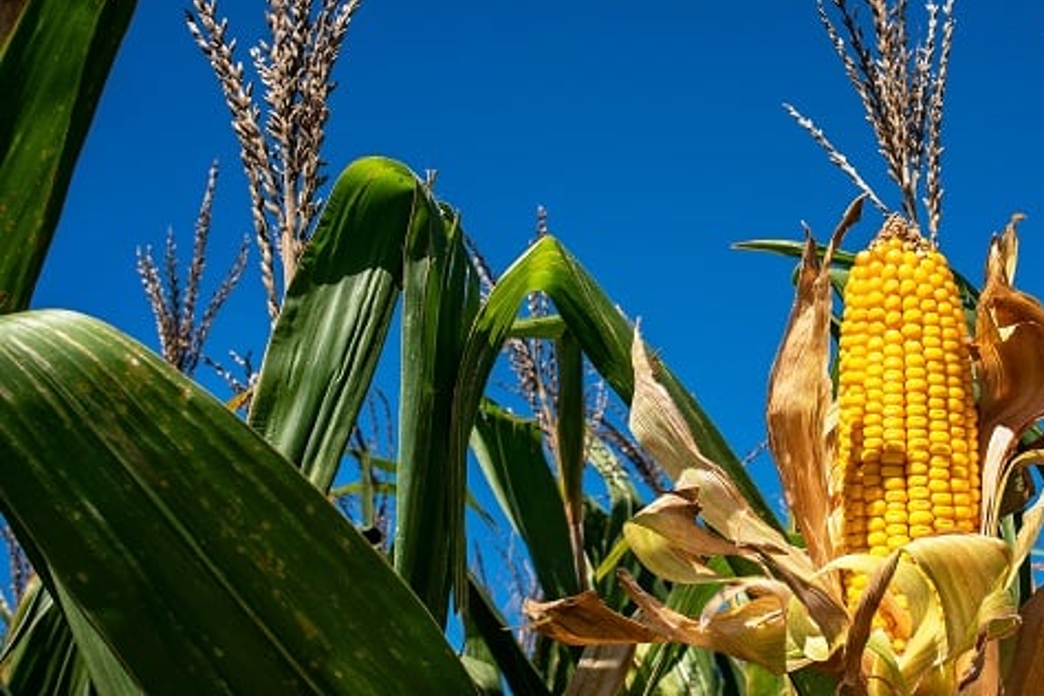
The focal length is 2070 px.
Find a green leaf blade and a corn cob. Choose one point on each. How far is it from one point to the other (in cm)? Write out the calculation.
Green leaf blade: at (338, 316), depth ≈ 99.9 cm
Corn cob: at (904, 401), depth ≈ 86.9 cm
Difference in the image plane ≈ 26.3 cm
Depth difference = 99.9 - 86.9 = 13.0 cm
Total distance = √(difference in the image plane² + depth difference²) = √(26.3² + 13.0²) = 29.3 cm
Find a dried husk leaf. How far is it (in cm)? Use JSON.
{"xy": [807, 397], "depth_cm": 87.7}
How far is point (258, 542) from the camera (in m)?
0.708
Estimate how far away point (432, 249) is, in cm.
99.6
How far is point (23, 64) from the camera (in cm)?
83.4
